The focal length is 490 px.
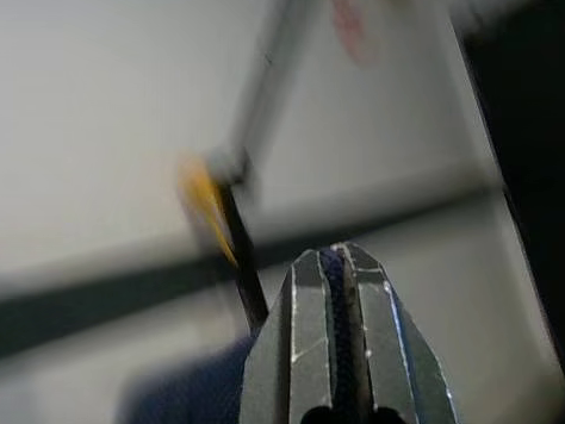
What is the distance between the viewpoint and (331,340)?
0.074m

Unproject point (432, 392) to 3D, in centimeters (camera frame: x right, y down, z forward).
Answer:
(2.1, 2.6, 6.8)

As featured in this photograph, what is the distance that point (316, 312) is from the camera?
79 millimetres

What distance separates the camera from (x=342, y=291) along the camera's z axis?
87mm

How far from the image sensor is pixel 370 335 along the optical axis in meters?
0.075

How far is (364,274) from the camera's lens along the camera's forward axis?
0.088 meters

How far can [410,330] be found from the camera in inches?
3.08

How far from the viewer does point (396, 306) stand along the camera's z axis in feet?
0.269

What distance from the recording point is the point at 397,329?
0.253 ft

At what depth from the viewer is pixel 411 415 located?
0.064 metres
